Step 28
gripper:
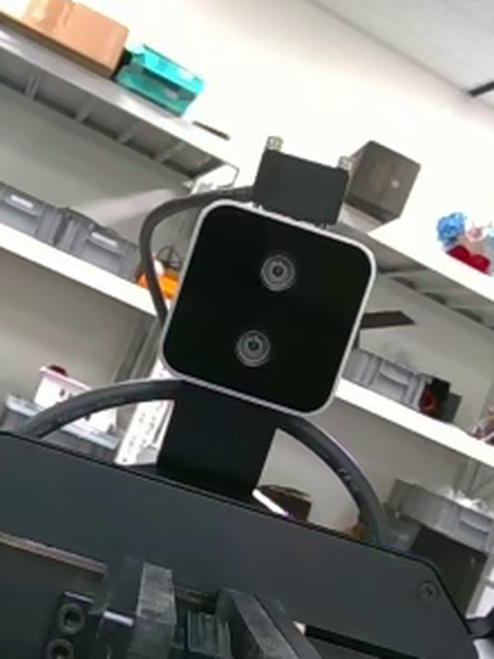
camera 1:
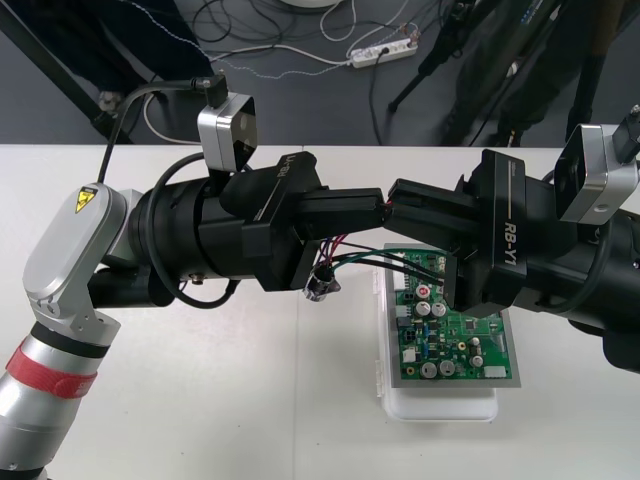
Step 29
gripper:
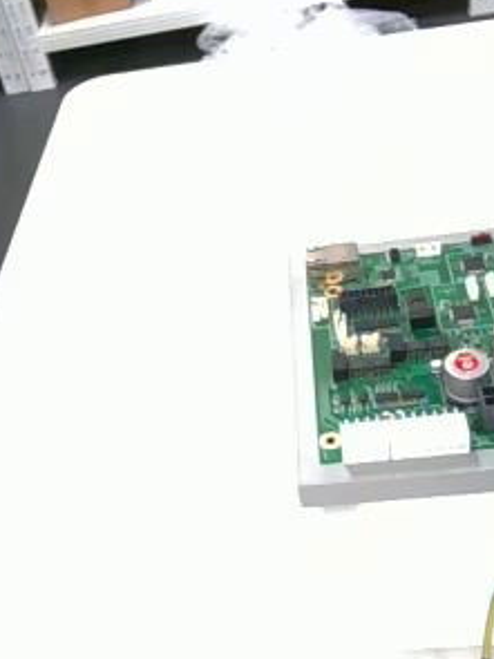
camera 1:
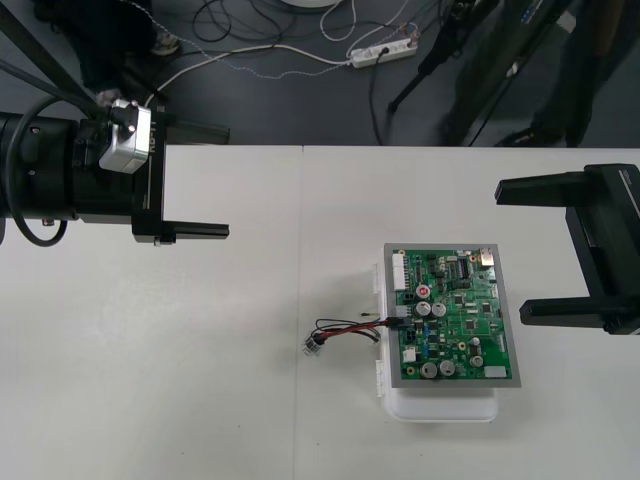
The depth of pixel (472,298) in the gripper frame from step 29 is forty-two centimetres.
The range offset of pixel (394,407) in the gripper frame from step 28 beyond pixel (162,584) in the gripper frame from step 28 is two hundred fifty-eight centimetres.
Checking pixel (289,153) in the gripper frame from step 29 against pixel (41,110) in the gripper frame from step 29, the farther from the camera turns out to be pixel (41,110) in the gripper frame from step 29.
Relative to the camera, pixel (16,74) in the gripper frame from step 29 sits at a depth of two hundred sixty-two centimetres.
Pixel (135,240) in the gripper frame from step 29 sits seventy-seven centimetres from the camera.
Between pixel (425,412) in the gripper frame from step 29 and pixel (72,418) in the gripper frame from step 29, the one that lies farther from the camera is pixel (72,418) in the gripper frame from step 29.
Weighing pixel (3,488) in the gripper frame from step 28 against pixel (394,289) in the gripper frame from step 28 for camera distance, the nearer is pixel (3,488) in the gripper frame from step 28.
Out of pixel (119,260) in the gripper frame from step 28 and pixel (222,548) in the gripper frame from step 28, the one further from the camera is pixel (119,260) in the gripper frame from step 28.
